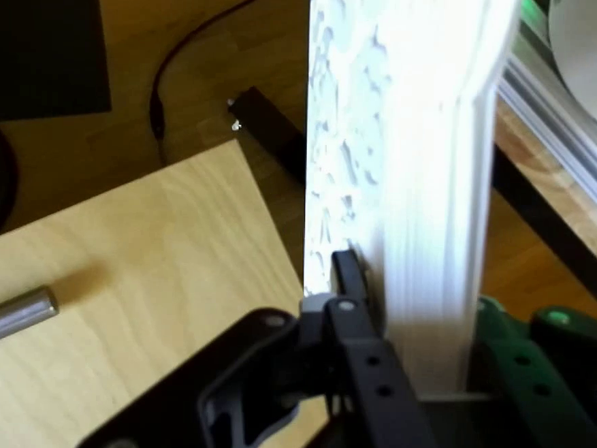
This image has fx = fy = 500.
Question: How far away from the viewer does the point at [463, 289] sit in mm? Roughly is fine. Leave out the unit.
Answer: 113

Question: Depth to the point at [329, 325], please. (in mm) Roughly is fine. Leave out the unit.
Answer: 119

Question: Work out how far the point at [350, 259] is from the camera's viewpoint. (in mm) Roughly is fine. Leave out the unit.
Answer: 158

Question: Report the depth value at the point at [59, 151]. (in mm) Roughly is fine. Leave out the unit.
Answer: 1062

